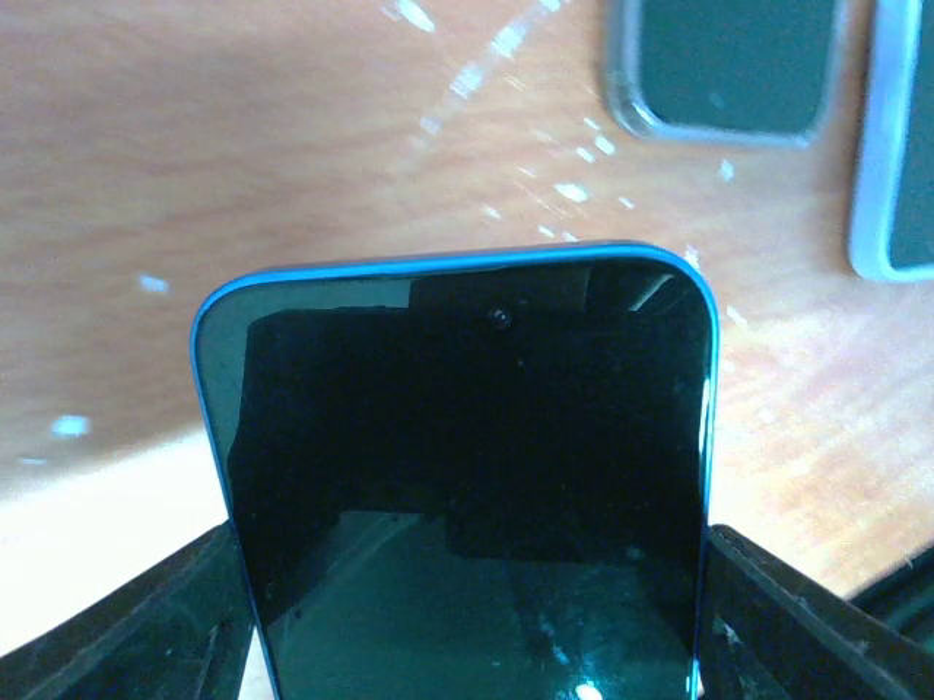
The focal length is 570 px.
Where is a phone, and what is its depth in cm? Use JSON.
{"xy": [461, 441], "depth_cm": 8.1}
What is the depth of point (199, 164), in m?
0.113
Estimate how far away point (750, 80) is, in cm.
15.1
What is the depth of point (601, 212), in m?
0.154
